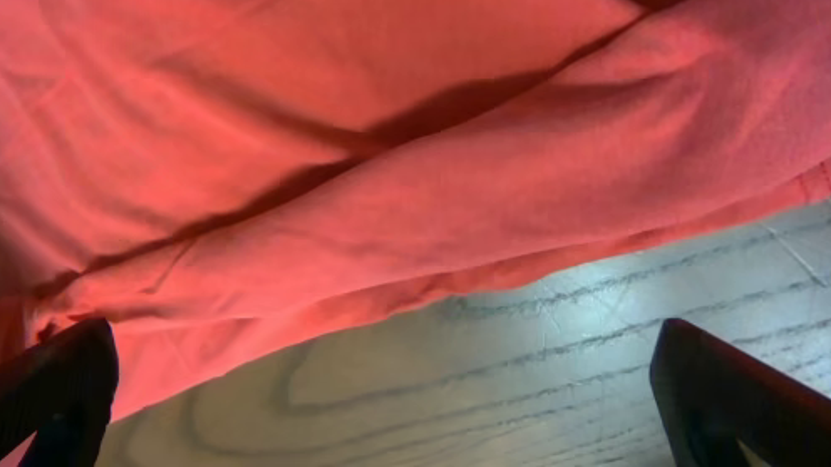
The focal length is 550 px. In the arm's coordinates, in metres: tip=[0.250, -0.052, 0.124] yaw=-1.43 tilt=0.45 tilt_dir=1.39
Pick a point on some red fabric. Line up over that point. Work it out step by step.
Red fabric: pixel (273, 101)
Going straight down, the gripper lands at: (524, 170)
Error right in the image: about -0.123 m
Error up in the image: about 0.014 m
Image right, in the arm's axes = (cos(yaw), sin(yaw)) = (cos(-1.43), sin(-1.43)) = (0.140, -0.990)
Image up, in the arm's axes = (-sin(yaw), cos(yaw)) = (0.990, 0.140)
Move = error right * image right + error up * image up = -0.123 * (0.140, -0.990) + 0.014 * (0.990, 0.140) = (-0.003, 0.124) m
Target = tip + move = (0.250, -0.052) + (-0.003, 0.124) = (0.247, 0.072) m
Distance to move = sqrt((-0.003)^2 + 0.124^2) = 0.124 m
Already lined up (within 0.02 m)? 0.124 >= 0.02, so no
